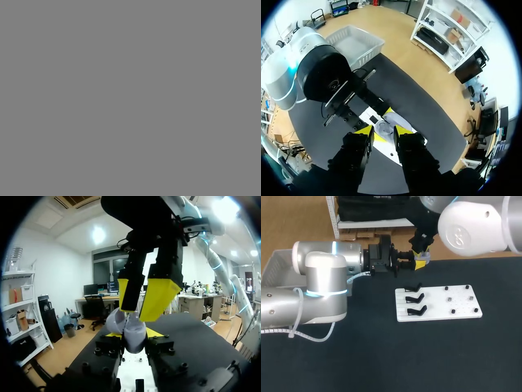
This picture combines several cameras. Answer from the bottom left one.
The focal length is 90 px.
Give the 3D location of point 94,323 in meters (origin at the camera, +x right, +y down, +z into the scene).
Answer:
(-1.128, 0.774, 2.124)

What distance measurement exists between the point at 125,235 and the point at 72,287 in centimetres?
222.5

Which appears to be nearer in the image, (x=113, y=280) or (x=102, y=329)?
(x=102, y=329)

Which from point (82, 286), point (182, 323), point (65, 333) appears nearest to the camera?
point (182, 323)

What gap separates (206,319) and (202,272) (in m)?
1.863

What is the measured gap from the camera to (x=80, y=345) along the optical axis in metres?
1.173

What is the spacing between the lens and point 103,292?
9.295ft

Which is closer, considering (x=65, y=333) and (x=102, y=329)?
(x=102, y=329)

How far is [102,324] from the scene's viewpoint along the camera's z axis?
2136 mm

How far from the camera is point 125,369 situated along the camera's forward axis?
19.8cm

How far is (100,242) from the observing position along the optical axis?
223.2cm

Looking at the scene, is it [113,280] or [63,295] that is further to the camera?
[113,280]

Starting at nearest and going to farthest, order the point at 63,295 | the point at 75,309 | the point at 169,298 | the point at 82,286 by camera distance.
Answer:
1. the point at 169,298
2. the point at 63,295
3. the point at 75,309
4. the point at 82,286

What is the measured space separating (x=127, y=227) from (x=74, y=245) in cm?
173.0

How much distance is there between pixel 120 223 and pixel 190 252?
2.372m

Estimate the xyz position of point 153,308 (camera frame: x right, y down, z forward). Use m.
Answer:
(0.014, 0.010, 0.062)

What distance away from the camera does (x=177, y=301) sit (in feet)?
6.656

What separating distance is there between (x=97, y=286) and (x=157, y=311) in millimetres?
2850

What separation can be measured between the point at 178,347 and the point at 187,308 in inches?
52.60

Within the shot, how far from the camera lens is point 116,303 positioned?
7.652ft

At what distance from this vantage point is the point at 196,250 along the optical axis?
83.16 inches

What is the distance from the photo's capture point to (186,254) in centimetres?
225.2

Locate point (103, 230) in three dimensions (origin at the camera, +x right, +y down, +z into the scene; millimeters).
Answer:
(-780, -1654, 1588)
